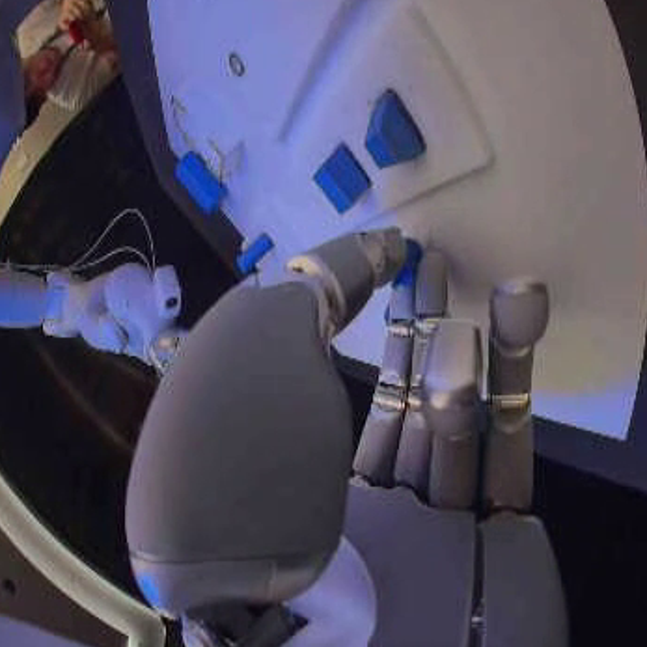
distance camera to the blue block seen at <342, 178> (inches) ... 4.2
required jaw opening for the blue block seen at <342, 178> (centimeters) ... 2.0
